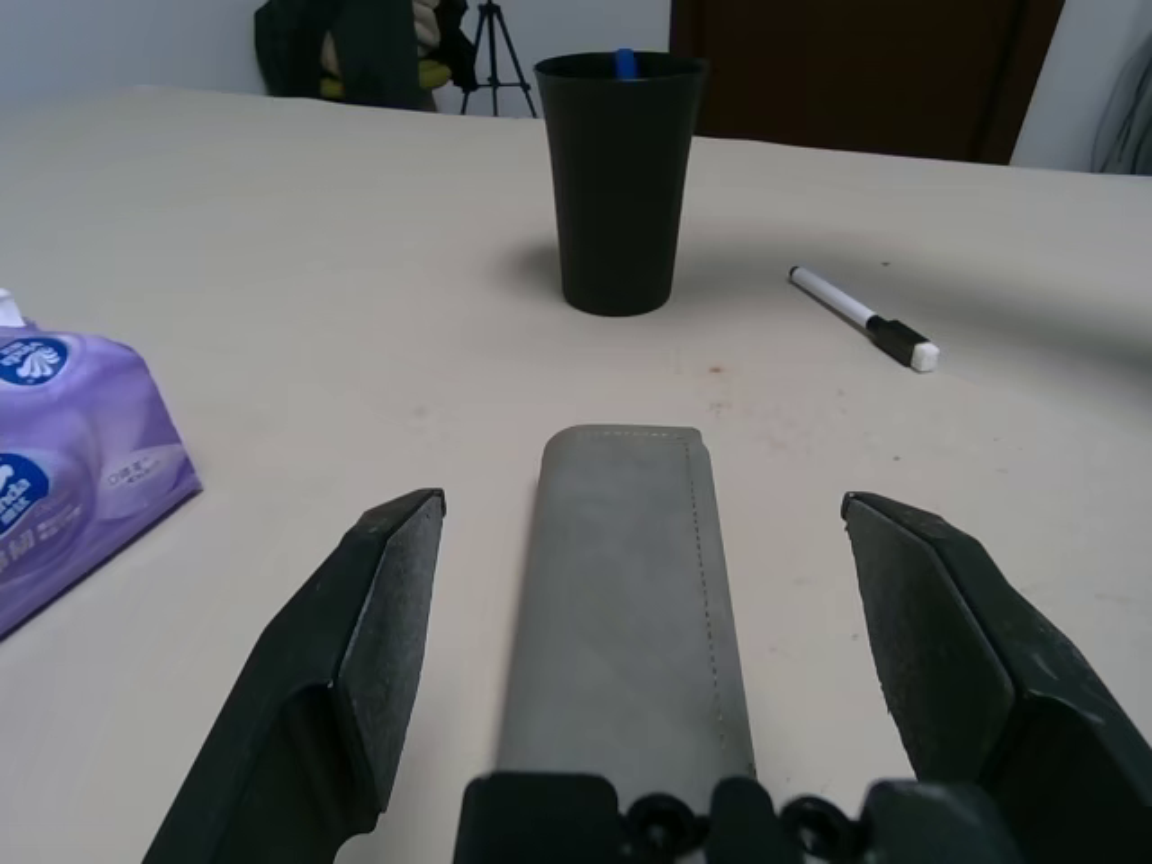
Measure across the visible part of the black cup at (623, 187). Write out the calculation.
Real span ≈ 11.3 cm
Edges: (621, 80), (627, 314)
Span in the image = sqrt((627 - 621)^2 + (314 - 80)^2) = 234 px
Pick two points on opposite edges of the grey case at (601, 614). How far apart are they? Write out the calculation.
Real span ≈ 5.5 cm
Edges: (521, 611), (733, 621)
Span in the image = sqrt((733 - 521)^2 + (621 - 611)^2) = 212 px
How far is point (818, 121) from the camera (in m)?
2.018
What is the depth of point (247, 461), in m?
0.276
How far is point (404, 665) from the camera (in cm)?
9.7
